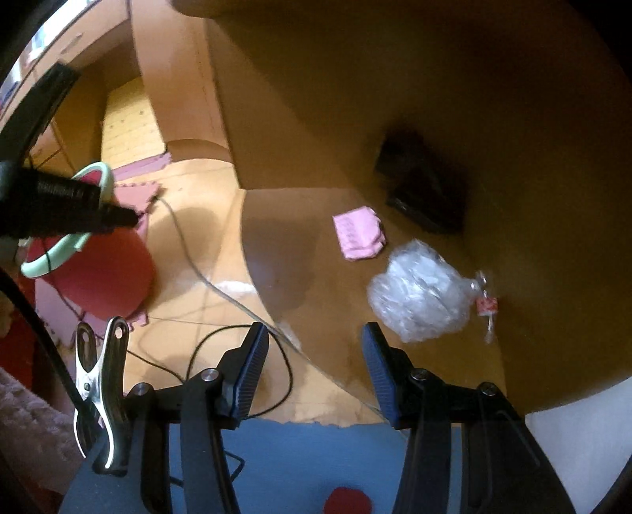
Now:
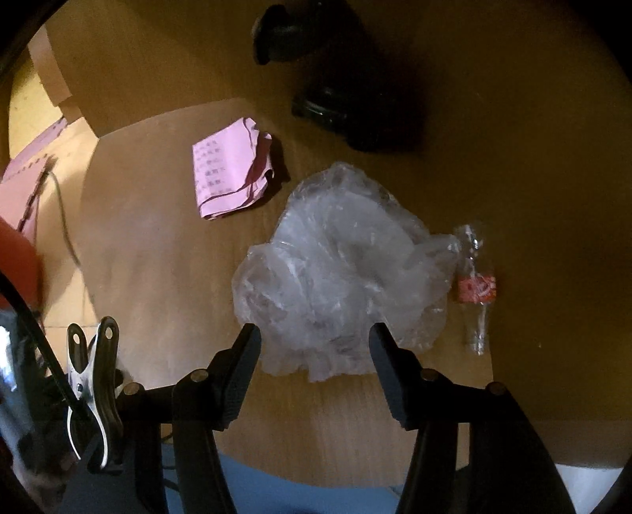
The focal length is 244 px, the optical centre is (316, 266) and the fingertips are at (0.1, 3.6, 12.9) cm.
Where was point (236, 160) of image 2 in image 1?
[364, 231]
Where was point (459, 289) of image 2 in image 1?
[477, 305]
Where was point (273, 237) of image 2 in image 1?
[387, 272]
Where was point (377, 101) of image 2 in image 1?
[436, 203]
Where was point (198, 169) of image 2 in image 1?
[341, 232]
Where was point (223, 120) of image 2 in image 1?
[345, 202]
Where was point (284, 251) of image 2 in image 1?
[394, 278]
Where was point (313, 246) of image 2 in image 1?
[407, 277]
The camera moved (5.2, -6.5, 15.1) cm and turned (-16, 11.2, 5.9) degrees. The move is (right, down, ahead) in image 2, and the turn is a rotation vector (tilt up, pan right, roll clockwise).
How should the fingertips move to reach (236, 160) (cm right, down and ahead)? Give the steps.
Match in image 1: (364, 231)
Lens distortion: too large to triangulate
Estimated depth ≈ 15.8 cm
Right of the camera ≈ -5.7 cm
Down from the camera ≈ -7.6 cm
Offset = (right, down, depth) - fingertips = (-5.7, -7.6, 15.8) - (0.1, 3.6, 12.9) = (-5.8, -11.2, 2.9) cm
Between the fingers? no
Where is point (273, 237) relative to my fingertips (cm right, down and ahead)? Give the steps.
Match in image 1: (387, 272)
Lens distortion: too large to triangulate
Estimated depth ≈ 14.7 cm
Right of the camera = (x - centre x) · depth / focal length = (273 - 316) · 14.7 / 244 = -2.6 cm
Down from the camera = (y - centre y) · depth / focal length = (237 - 266) · 14.7 / 244 = -1.7 cm
Offset = (right, down, depth) - fingertips = (-2.6, -1.7, 14.7) - (0.1, 3.6, 12.9) = (-2.7, -5.3, 1.8) cm
Between the fingers? no
